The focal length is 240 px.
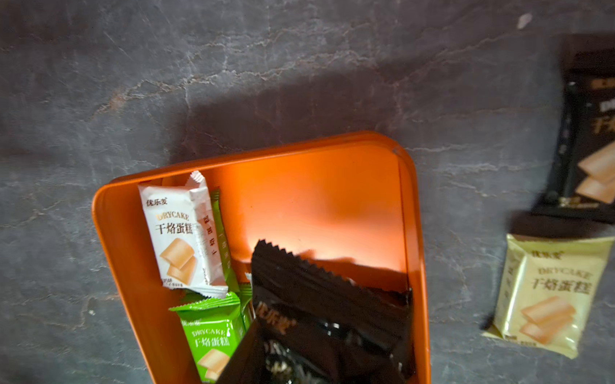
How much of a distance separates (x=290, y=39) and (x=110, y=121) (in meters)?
0.16

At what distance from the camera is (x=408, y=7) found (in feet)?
0.47

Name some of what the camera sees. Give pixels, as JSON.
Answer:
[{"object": "black cookie packet", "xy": [324, 312]}]

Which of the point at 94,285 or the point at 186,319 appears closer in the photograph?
the point at 186,319

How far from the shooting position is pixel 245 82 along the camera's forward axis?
0.17 meters

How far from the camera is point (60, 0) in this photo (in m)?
0.18

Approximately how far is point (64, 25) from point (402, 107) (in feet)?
0.85

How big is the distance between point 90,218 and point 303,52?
0.24 metres

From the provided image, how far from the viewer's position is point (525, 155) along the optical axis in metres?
0.15

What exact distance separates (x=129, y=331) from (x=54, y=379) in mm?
164

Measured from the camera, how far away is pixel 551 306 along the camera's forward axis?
152mm

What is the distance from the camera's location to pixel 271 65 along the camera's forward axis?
0.17 meters

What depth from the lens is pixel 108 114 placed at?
200mm

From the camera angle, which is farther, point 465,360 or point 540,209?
point 465,360

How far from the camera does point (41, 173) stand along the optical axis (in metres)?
0.23

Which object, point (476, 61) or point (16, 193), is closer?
point (476, 61)

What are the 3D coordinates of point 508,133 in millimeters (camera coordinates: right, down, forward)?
(121, -32, 148)

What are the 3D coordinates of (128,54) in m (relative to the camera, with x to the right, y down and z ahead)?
(-0.135, -0.096, 0.184)
